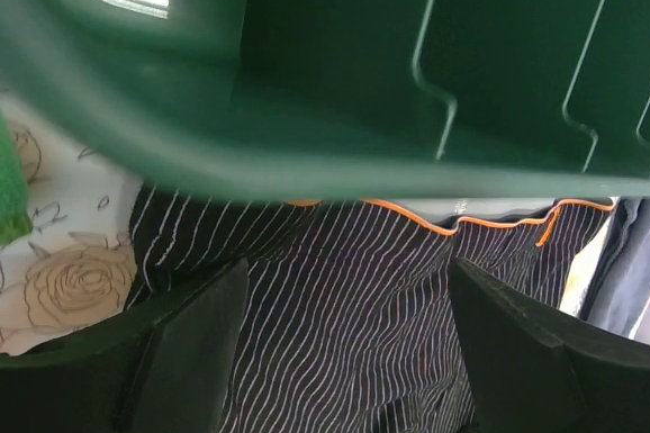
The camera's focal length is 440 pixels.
**How far is the fingertip position from the striped fabric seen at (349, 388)? Use a full sentence.**
The gap between the jaw tips and the striped fabric is about 4.0 inches.

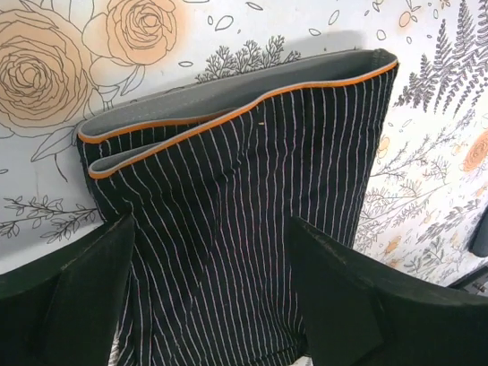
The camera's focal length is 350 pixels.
**How far is the fingertip position from the striped fabric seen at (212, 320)? Use a full sentence.**
The gap between the jaw tips and the striped fabric is about 3.8 inches.

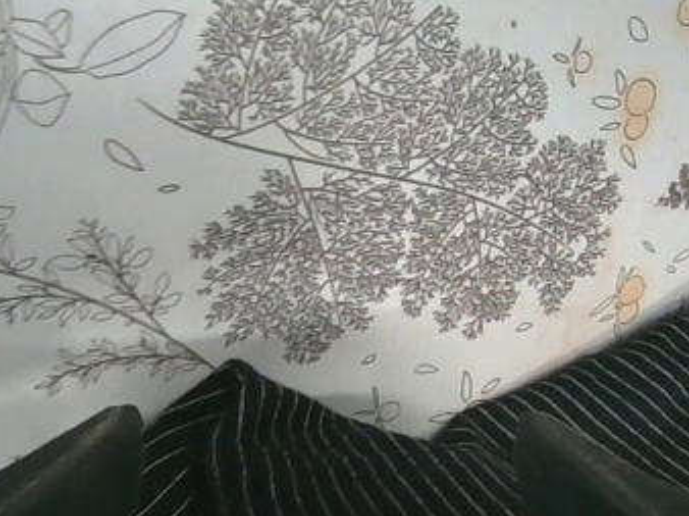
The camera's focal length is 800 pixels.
**How far is the fingertip position from the striped fabric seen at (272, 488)? Use a full sentence.**
The gap between the jaw tips and the striped fabric is about 0.9 inches.

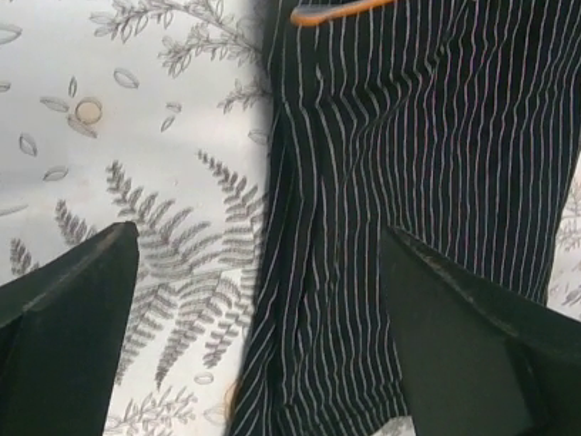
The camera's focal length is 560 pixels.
**How far is the fingertip position from the striped fabric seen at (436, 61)? Use a full sentence.**
The gap between the jaw tips and the striped fabric is about 3.9 inches.

